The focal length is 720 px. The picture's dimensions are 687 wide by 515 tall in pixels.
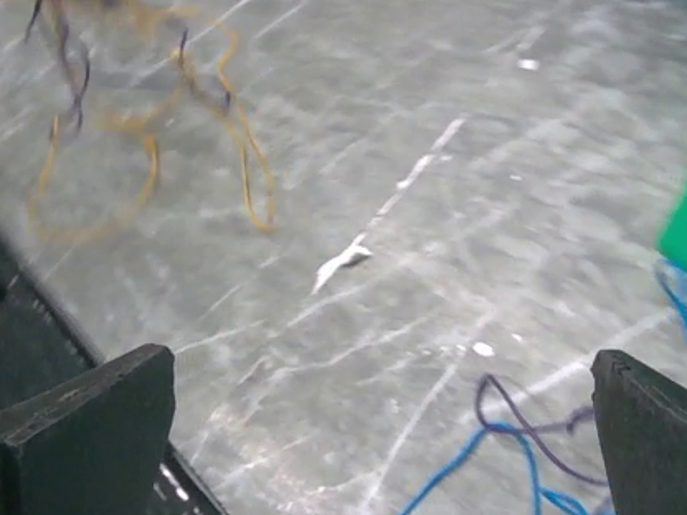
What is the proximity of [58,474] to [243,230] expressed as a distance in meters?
0.282

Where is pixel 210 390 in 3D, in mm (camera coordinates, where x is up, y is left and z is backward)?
(-65, 65, -358)

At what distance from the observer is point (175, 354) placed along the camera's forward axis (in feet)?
1.227

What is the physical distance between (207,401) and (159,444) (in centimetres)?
21.7

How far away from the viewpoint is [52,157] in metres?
0.460

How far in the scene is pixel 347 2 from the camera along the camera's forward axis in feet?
1.328

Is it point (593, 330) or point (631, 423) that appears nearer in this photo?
point (631, 423)

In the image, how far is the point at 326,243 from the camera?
35.9 cm

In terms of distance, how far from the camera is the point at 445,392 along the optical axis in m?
0.309

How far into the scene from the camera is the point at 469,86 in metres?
0.354

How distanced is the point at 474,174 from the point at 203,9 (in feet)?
0.707

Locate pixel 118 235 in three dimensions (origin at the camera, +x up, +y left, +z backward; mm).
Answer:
(12, 126, -416)

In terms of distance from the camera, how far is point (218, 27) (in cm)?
43.8

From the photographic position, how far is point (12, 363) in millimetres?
414

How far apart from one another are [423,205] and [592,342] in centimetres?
10.3

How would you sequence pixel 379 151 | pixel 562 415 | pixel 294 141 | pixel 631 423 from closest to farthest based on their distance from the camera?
pixel 631 423
pixel 562 415
pixel 379 151
pixel 294 141

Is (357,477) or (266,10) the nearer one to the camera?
(357,477)

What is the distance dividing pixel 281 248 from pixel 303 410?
0.275 ft

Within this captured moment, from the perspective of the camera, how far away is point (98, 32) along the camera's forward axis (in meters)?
0.482

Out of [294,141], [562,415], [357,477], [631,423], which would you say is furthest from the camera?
[294,141]

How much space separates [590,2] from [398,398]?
21.2cm

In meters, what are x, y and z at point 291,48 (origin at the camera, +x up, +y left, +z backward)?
(0.118, 0.028, -0.410)

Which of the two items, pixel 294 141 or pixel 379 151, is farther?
pixel 294 141
